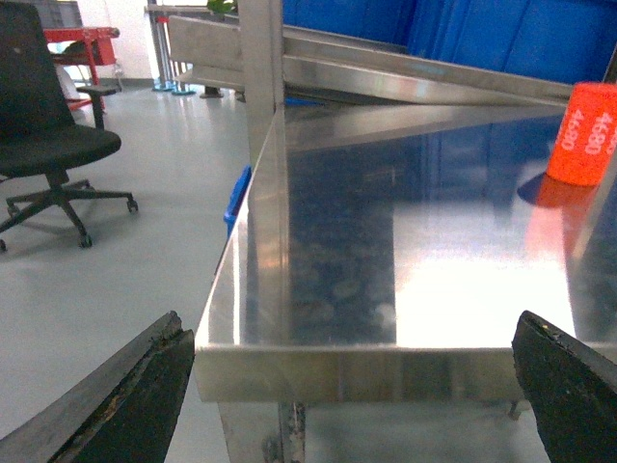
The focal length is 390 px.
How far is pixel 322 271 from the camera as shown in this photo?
0.818 ft

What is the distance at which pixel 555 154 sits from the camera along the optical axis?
37.2 cm

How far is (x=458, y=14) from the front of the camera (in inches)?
27.10

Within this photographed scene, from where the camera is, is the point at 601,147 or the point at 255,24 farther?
the point at 255,24

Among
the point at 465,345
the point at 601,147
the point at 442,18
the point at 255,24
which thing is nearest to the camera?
the point at 465,345

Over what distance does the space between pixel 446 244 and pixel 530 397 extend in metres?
0.192

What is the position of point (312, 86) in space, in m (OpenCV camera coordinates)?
(-0.005, -0.267, 0.666)

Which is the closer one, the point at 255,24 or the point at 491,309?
the point at 491,309

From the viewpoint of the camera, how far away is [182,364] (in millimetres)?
94

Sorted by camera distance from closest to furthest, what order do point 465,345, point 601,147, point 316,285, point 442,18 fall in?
point 465,345 → point 316,285 → point 601,147 → point 442,18

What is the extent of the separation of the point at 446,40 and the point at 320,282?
2.176ft

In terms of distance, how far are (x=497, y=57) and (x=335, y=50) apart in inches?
12.27

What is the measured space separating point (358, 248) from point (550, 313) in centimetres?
12.3

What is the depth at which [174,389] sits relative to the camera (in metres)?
0.091

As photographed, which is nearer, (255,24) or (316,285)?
(316,285)

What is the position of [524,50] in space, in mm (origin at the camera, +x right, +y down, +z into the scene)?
(389, -356, 714)

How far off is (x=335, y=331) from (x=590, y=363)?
0.448 ft

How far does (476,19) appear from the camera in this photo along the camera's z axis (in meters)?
0.691

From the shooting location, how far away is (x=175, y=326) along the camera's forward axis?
9.6 centimetres

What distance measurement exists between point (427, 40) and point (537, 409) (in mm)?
855

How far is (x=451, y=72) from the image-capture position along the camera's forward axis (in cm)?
68.7

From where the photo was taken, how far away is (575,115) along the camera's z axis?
0.341 m

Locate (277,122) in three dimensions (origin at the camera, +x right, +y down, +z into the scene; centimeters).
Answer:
(-5.6, -17.3, 56.0)
